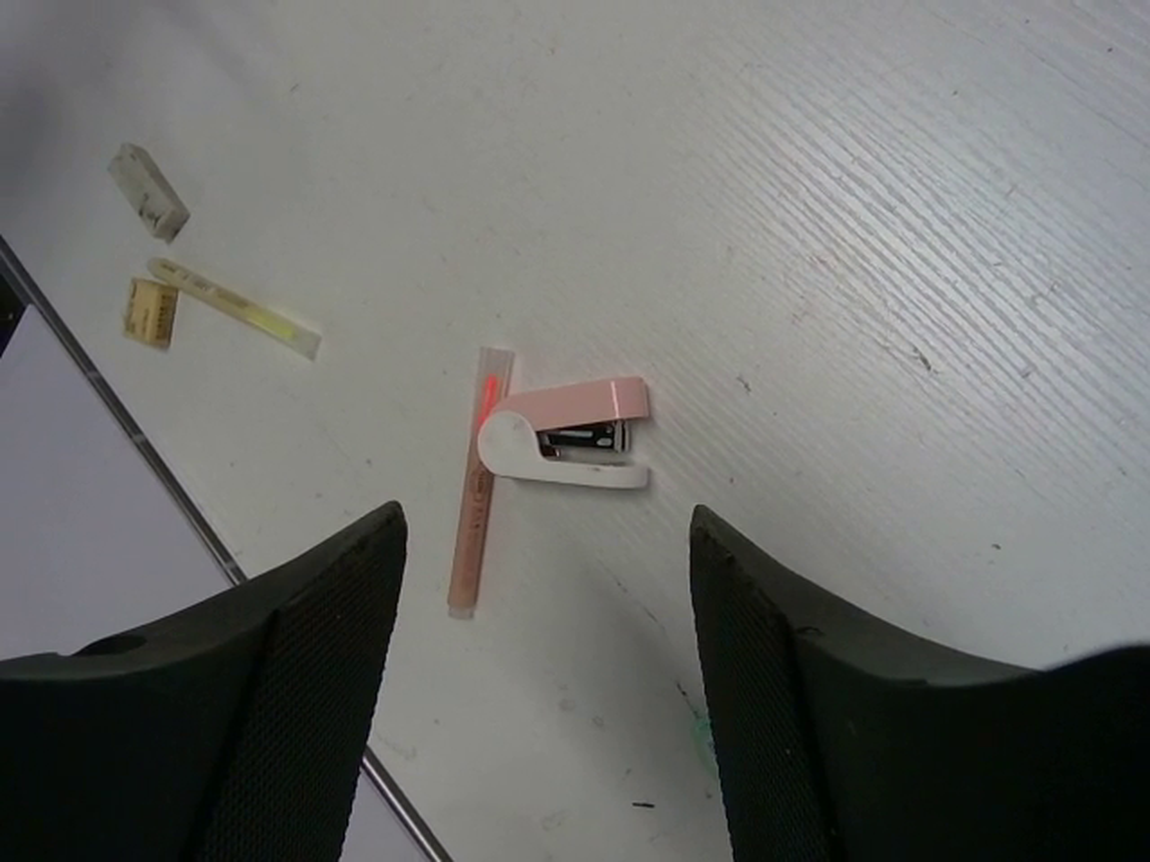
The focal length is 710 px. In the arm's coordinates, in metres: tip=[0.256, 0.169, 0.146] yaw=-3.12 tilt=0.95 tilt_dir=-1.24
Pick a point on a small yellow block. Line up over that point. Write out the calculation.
Small yellow block: pixel (150, 318)
Going straight down, the gripper lands at: (692, 485)
Error right in the image: about -0.289 m
Error up in the image: about 0.079 m
Image right, in the arm's axes = (cos(yaw), sin(yaw)) = (cos(-3.12), sin(-3.12)) = (-1.000, -0.022)
Image up, in the arm's axes = (-sin(yaw), cos(yaw)) = (0.022, -1.000)
Move = error right * image right + error up * image up = -0.289 * (-1.000, -0.022) + 0.079 * (0.022, -1.000) = (0.291, -0.073) m
New position = tip + move = (0.256, 0.169) + (0.291, -0.073) = (0.547, 0.096) m
Length of the move = sqrt(0.291^2 + (-0.073)^2) = 0.300 m
Lined up before moving (within 0.02 m)? 0.300 >= 0.02, so no
